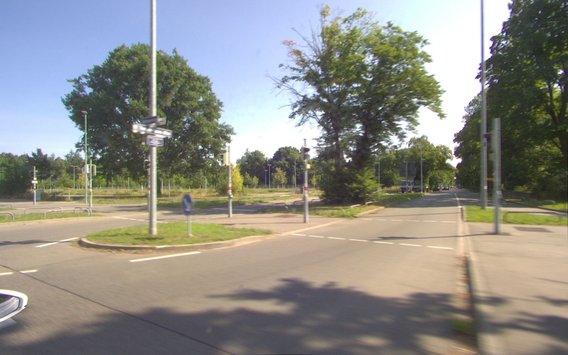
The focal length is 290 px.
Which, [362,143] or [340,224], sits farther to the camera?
[362,143]

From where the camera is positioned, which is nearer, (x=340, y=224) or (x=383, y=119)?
(x=340, y=224)

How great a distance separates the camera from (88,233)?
28.8 feet

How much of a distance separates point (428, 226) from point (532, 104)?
2530 cm

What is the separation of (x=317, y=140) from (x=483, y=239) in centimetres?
1517

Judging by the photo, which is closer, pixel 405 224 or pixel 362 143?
pixel 405 224

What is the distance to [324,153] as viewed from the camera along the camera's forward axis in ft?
67.6

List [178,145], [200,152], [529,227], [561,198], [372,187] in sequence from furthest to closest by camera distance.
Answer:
[200,152] > [178,145] > [561,198] > [372,187] > [529,227]

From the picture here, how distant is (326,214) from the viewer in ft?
50.8

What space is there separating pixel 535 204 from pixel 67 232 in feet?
97.7

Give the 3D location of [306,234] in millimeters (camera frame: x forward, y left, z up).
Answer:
(9367, -717, -1600)

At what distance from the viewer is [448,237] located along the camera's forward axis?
8.67 meters

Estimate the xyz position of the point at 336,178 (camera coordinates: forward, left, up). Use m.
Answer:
(20.93, -3.73, 0.31)

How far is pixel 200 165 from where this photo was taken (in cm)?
3867

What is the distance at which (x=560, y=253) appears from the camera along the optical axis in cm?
627

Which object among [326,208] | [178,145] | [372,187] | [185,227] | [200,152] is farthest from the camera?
[200,152]

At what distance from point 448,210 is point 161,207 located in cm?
1925

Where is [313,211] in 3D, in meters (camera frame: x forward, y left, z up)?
(16.51, -1.67, -1.59)

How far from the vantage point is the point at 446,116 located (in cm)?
1880

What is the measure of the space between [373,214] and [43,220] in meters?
16.2

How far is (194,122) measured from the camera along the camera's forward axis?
124ft

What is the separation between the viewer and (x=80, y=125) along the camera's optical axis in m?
42.5

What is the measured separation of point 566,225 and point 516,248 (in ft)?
20.1
